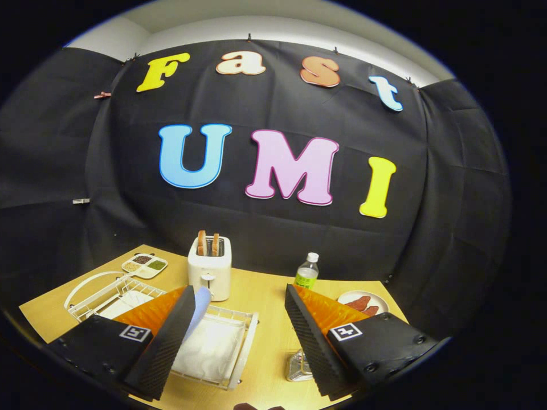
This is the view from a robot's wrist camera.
Can you tell how far the toaster at pixel x=210, y=273 is from the camera?
Roughly 42.3 cm
please estimate depth for the point at x=374, y=271
Roughly 82.0 cm
Give me the range from the camera to the point at x=328, y=308.
Roughly 10.0 cm
The point at x=220, y=194 is how far from the camera?
Roughly 69.3 cm
